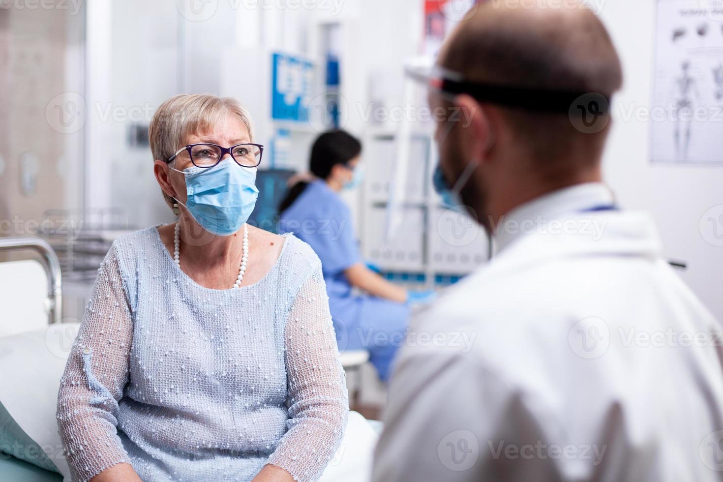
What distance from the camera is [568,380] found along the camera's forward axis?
1.94 feet

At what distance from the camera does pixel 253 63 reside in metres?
3.46

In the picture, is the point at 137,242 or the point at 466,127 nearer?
the point at 466,127

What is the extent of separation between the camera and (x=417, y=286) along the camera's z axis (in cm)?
363

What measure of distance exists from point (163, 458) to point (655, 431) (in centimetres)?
95

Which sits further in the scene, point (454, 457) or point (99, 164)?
point (99, 164)

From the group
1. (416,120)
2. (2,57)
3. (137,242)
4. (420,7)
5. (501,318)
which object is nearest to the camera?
(501,318)

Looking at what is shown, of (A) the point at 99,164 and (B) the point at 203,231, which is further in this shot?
(A) the point at 99,164

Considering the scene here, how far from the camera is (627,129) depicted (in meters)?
3.26

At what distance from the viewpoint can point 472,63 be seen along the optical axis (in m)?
0.70

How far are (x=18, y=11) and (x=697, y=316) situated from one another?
10.2 feet

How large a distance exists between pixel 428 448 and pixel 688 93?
10.0ft

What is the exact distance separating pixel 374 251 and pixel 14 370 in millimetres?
2380

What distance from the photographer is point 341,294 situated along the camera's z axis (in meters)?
2.93

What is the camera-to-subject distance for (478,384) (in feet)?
1.94

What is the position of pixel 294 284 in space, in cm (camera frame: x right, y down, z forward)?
(-14, 9, 134)

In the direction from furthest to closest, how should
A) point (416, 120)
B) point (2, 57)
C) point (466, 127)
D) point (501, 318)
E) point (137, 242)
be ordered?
point (2, 57) > point (137, 242) > point (416, 120) > point (466, 127) > point (501, 318)

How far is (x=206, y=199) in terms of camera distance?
132cm

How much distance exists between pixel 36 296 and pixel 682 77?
291 cm

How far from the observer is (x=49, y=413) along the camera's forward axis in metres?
1.48

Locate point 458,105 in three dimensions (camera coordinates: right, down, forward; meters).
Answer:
(0.10, -0.15, 0.71)

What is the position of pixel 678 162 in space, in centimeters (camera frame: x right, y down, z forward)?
(153, -38, 318)

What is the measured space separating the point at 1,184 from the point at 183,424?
2.17 m
